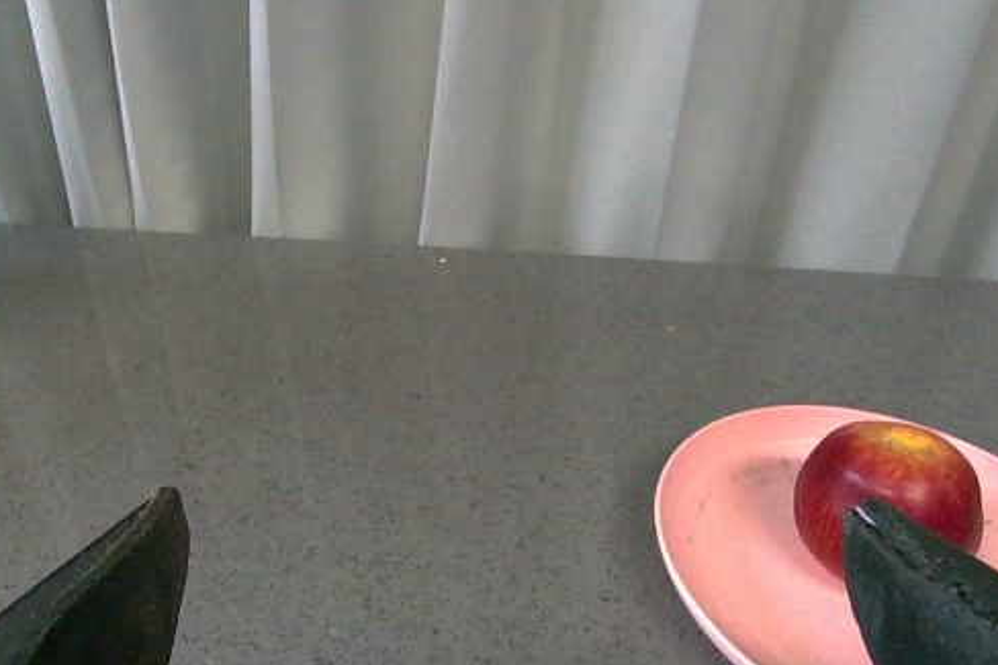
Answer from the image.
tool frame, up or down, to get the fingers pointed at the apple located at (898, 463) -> Down
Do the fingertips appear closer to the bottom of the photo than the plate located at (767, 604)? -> No
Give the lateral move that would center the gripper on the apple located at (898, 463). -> Right 20.4 centimetres
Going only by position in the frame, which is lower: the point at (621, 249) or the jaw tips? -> The jaw tips
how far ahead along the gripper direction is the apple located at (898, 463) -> 21.6 centimetres
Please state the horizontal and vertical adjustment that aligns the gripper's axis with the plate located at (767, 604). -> Right 15.1 centimetres, down 22.8 centimetres
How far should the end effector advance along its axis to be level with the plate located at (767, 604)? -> 19.7 centimetres
